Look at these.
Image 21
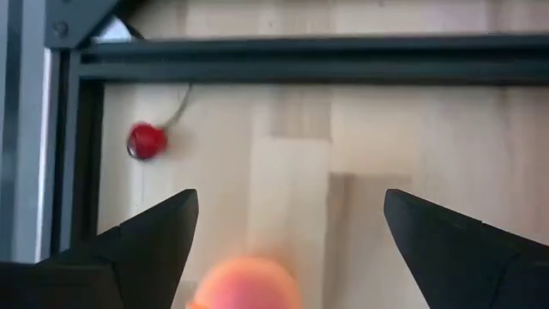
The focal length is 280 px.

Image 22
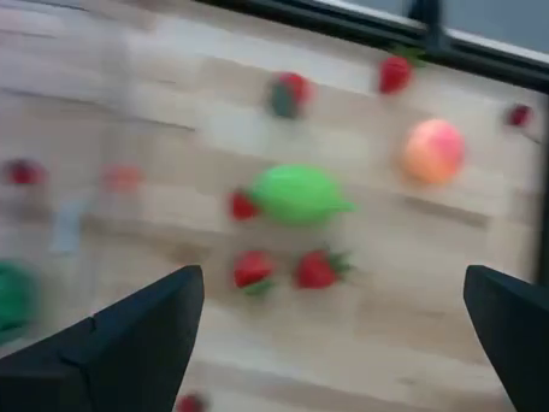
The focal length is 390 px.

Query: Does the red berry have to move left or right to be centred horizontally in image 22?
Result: left
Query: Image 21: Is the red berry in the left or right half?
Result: left
